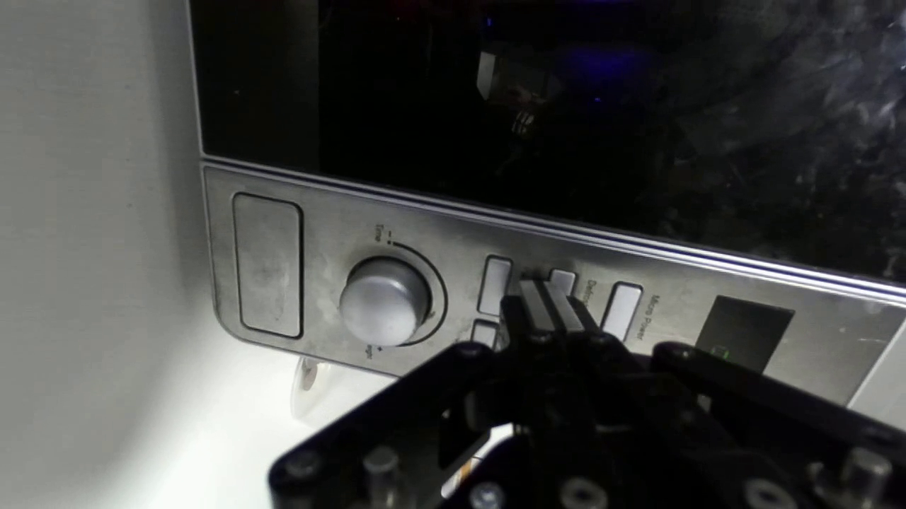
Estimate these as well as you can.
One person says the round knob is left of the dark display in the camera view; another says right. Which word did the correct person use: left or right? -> left
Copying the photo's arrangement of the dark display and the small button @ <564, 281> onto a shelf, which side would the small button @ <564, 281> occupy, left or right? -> left
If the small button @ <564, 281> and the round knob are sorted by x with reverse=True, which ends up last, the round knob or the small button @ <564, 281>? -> the round knob
